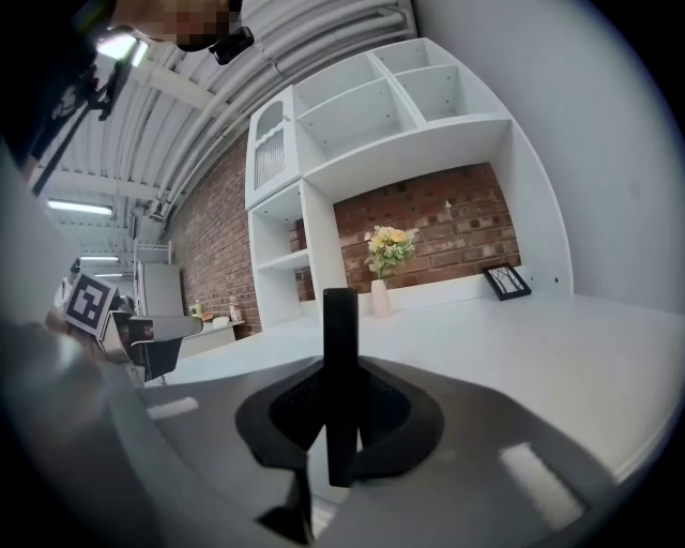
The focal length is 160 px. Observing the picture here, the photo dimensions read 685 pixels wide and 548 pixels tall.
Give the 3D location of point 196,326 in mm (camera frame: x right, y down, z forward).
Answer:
(-216, 79, 184)

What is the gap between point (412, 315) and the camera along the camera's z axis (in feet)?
1.537

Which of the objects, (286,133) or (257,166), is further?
(257,166)

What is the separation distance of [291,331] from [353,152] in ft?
1.930

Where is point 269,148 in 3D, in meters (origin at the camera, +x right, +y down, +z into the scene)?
(-0.304, -0.522, 0.538)

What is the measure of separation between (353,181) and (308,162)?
187 mm

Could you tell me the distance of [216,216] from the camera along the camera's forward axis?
1.251 meters

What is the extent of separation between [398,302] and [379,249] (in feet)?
0.735

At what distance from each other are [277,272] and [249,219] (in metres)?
0.248

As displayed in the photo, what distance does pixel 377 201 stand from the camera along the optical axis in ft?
2.257

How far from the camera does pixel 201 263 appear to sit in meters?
1.390

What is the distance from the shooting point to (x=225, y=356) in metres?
0.327

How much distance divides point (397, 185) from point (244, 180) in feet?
3.870

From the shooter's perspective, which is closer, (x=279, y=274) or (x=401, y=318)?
(x=401, y=318)

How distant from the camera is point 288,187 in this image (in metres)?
0.498

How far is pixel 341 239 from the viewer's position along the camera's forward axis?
2.497ft

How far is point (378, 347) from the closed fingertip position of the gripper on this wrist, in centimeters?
22.7

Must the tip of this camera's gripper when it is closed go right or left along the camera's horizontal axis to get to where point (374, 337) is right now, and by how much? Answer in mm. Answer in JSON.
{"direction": "right", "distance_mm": 80}

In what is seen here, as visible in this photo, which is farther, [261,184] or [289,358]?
[261,184]

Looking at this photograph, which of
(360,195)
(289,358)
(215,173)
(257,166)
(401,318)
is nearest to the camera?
(289,358)

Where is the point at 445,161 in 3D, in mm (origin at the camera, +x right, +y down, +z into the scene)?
(371, -404, 451)

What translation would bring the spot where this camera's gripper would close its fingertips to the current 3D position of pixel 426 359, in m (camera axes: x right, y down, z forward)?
(0.137, 0.079, 0.109)

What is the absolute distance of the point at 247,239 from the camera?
1044 millimetres

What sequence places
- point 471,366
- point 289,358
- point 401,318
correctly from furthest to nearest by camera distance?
point 401,318
point 289,358
point 471,366

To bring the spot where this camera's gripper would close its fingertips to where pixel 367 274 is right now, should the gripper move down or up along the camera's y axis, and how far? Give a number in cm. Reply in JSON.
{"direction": "up", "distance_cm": 4.9}

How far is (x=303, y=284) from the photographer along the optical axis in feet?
2.801

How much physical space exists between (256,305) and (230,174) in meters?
1.227
